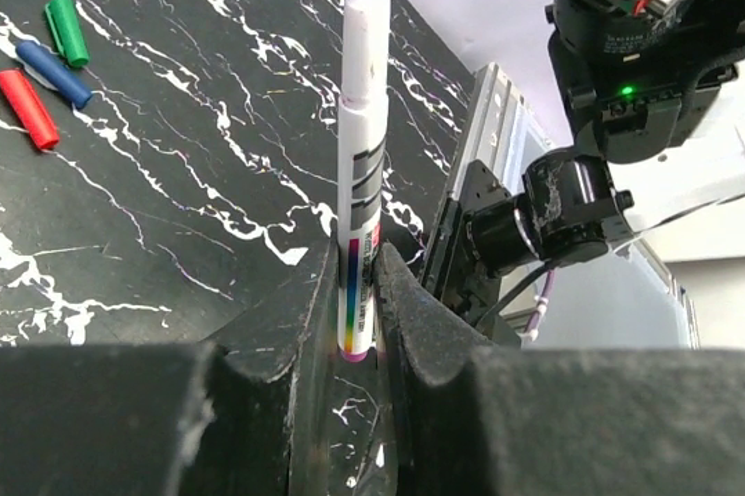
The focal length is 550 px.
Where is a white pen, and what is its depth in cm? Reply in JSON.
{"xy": [366, 3], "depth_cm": 9.2}
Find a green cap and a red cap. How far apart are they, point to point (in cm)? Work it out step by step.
Green cap: pixel (60, 10), depth ≈ 30.4 cm
Red cap: pixel (14, 83), depth ≈ 27.0 cm
Difference in the image plane ≈ 4.8 cm
Depth difference = 30.4 - 27.0 = 3.4 cm
Distance = sqrt(difference in the image plane^2 + depth difference^2) = sqrt(4.8^2 + 3.4^2) = 5.9 cm
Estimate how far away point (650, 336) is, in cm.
74.3
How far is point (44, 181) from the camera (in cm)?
27.2
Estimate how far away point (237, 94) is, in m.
0.386
